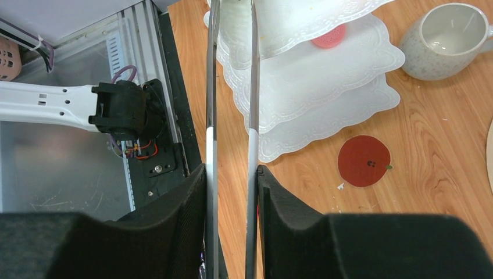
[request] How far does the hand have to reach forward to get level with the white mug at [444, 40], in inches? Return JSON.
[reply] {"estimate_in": 10.8}
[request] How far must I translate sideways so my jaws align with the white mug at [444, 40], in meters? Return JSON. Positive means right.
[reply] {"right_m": 0.308}
